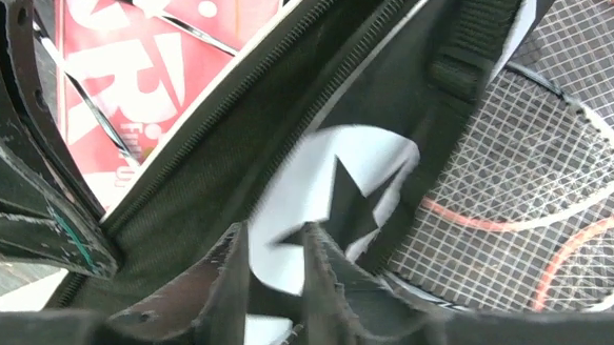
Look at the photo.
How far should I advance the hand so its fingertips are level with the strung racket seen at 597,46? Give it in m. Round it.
0.24 metres ahead.
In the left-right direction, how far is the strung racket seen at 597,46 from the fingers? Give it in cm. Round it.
Just about 26 centimetres to the right.
